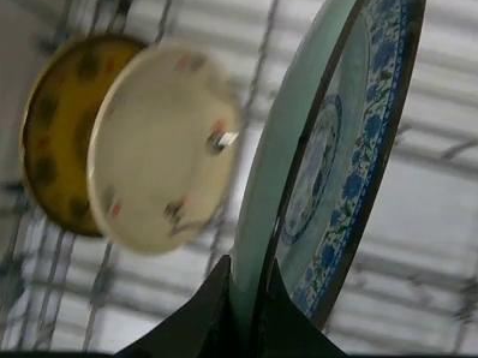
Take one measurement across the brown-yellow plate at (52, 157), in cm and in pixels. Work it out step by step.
Physical size ≈ 12.5 cm
Opposite edges: (51, 221), (96, 34)
Size in the image = √((96 - 51)² + (221 - 34)²) = 192 px
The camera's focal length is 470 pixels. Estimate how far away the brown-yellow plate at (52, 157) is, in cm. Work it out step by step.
Depth = focal length · physical size / size in the image = 470 · 12.5 / 192 = 30.6 cm
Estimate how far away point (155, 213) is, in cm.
35.0
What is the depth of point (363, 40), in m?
0.166
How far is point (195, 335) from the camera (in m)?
0.085
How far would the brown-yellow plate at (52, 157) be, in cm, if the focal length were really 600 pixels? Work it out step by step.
Depth = focal length · physical size / size in the image = 600 · 12.5 / 192 = 39.1 cm
